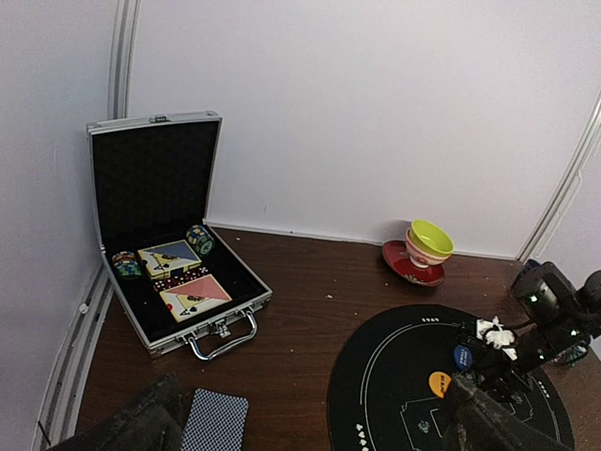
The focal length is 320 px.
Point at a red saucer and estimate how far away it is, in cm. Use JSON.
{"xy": [430, 276], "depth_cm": 66.0}
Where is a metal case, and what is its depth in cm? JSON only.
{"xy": [126, 146], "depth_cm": 37.1}
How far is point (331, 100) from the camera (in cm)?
55.5
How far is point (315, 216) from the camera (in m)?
0.695
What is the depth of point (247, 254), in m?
0.585
